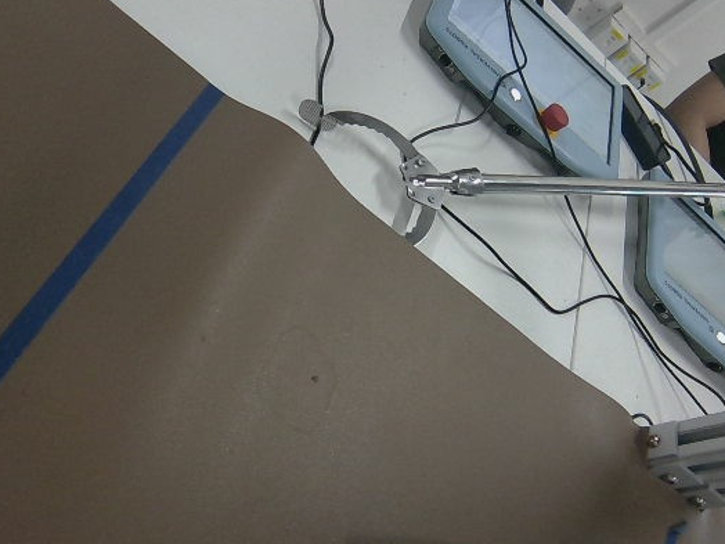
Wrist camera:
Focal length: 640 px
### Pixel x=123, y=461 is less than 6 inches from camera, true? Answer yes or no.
No.

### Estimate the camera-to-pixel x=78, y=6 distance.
12.5 inches.

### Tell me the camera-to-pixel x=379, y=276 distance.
14.5 inches.

